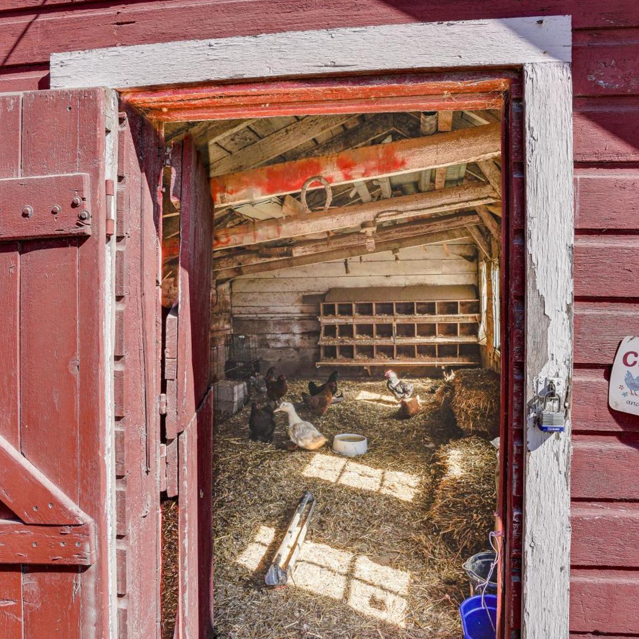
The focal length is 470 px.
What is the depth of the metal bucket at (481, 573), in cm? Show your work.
Edge pixels: (479, 552), (479, 594)
Real size ≈ 29.5 cm
Apparent size = 594 - 552 = 42 px
Distance from the camera = focal length · real size / apparent size = 470 · 29.5 / 42 = 330.1 cm
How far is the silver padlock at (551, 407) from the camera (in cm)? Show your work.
Edge pixels: (551, 382), (549, 432)
Real size ≈ 15.5 cm
Apparent size = √((551 - 549)² + (432 - 382)²) = 50 px
Distance from the camera = focal length · real size / apparent size = 470 · 15.5 / 50 = 145.7 cm
